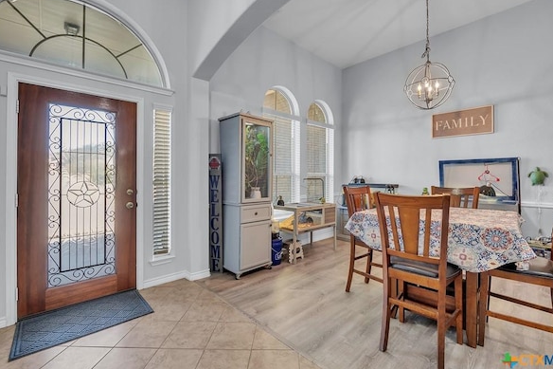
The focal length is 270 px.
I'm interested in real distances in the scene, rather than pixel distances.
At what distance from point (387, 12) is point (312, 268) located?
375 centimetres

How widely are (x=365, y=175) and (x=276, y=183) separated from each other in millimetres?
1961

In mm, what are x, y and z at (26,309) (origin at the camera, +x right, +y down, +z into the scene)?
(-2163, 1081, 2369)

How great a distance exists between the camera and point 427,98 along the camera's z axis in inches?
119

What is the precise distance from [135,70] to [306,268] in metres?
3.16

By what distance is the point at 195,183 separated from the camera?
325 centimetres

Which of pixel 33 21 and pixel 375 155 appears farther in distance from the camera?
pixel 375 155

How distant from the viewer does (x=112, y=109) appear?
9.04 ft

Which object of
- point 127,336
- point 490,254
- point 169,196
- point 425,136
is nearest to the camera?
point 490,254

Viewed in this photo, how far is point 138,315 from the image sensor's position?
2428mm

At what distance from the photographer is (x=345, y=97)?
222 inches

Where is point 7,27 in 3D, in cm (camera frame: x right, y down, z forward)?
(-228, -133, 226)

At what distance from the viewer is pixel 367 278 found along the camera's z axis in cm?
296

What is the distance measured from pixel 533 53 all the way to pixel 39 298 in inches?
249

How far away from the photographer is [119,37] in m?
2.82

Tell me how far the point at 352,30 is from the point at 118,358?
16.2ft

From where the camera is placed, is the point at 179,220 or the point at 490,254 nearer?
the point at 490,254

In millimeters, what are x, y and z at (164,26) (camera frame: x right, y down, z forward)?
(-1297, -1835, 3063)

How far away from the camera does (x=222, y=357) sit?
1.89 m

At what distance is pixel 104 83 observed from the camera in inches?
106

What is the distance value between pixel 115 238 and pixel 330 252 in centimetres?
302

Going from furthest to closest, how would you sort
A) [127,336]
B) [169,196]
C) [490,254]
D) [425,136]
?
[425,136] > [169,196] > [127,336] > [490,254]
